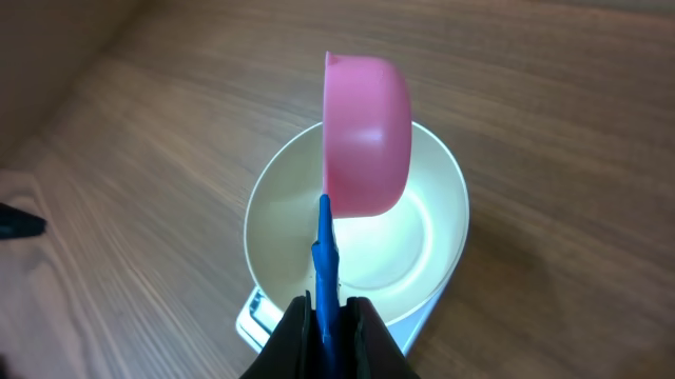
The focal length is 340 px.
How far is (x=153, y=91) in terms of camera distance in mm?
592

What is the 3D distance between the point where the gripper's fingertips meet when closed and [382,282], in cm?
19.3

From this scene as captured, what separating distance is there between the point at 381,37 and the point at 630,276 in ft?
1.191

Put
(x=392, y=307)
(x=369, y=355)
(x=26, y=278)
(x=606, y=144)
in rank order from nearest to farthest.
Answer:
(x=369, y=355)
(x=392, y=307)
(x=606, y=144)
(x=26, y=278)

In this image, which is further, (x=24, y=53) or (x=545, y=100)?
(x=24, y=53)

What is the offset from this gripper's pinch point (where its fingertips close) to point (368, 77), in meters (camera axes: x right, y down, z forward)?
(0.014, -0.080, 0.043)

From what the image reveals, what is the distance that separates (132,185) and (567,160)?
0.552m

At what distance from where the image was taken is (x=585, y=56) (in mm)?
334

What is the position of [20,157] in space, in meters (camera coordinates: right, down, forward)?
(-0.626, -0.063, 0.676)

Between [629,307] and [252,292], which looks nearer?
[629,307]

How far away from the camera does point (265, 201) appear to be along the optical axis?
0.288 m

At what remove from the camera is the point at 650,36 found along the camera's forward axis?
1.046 ft

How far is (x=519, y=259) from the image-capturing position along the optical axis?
0.933 ft

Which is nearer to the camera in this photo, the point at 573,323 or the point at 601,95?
the point at 573,323

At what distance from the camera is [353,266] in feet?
0.965

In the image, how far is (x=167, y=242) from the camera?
43.7 centimetres

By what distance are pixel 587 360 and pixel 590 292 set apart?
0.049m

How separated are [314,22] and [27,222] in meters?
0.431

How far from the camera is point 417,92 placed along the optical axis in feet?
1.277

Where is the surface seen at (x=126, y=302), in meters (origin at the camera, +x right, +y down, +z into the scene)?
(-0.260, 0.143, 0.424)

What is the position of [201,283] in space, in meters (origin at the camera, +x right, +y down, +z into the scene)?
(-0.152, 0.109, 0.392)

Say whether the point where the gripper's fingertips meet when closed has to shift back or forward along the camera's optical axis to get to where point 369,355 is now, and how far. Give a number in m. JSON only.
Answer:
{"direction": "back", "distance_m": 0.032}

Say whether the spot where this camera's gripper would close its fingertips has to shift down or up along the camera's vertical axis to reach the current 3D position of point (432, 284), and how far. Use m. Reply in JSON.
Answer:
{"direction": "down", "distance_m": 0.029}

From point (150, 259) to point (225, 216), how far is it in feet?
0.390

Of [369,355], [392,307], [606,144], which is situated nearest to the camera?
[369,355]

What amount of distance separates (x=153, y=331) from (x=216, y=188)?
181 mm

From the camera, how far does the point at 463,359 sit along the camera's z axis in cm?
27.1
